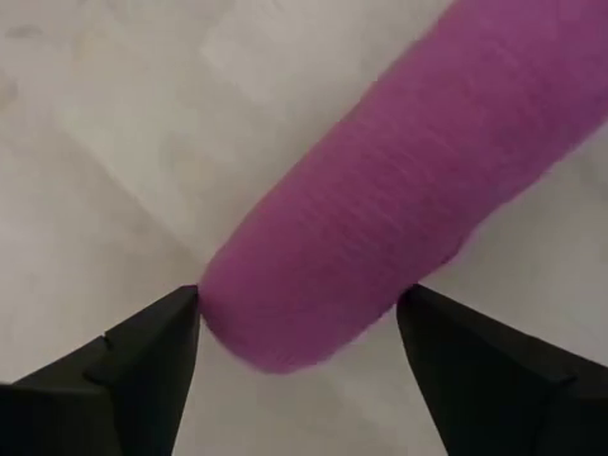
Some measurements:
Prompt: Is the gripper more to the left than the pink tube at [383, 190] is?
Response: yes

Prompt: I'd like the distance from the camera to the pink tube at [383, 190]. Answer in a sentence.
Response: In camera coordinates, the pink tube at [383, 190] has a depth of 88 mm.

